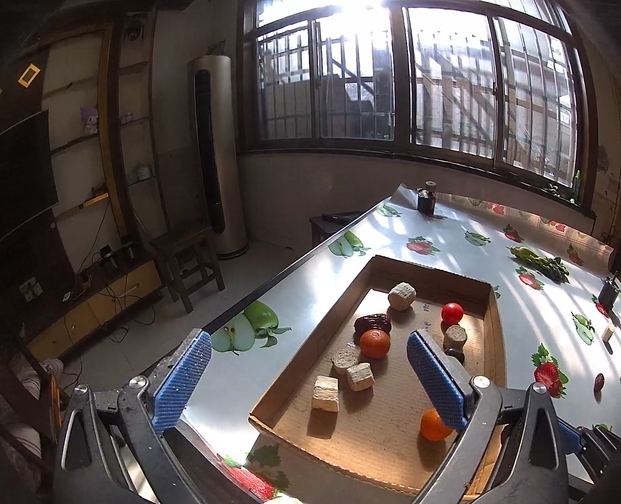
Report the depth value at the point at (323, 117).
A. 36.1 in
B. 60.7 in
B
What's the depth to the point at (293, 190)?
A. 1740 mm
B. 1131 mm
A
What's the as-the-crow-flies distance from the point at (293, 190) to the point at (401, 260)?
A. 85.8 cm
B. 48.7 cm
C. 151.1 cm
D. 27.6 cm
C
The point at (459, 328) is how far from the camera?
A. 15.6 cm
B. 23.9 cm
B
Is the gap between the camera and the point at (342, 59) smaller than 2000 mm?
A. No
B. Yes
B
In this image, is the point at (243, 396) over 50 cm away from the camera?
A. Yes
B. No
B
